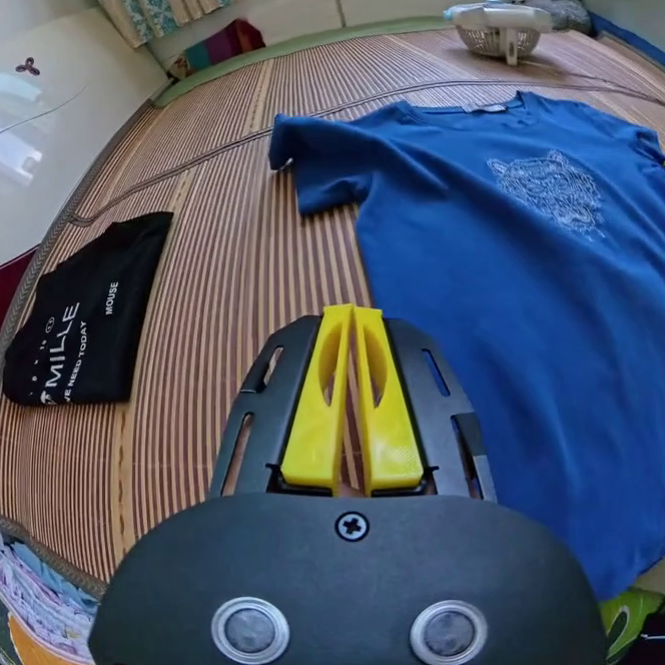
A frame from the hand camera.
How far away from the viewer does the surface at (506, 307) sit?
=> ~24.8 cm.
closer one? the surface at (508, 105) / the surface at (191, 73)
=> The surface at (508, 105).
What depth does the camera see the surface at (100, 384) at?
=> ~34.5 cm.
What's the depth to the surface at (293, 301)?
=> ~32.9 cm.
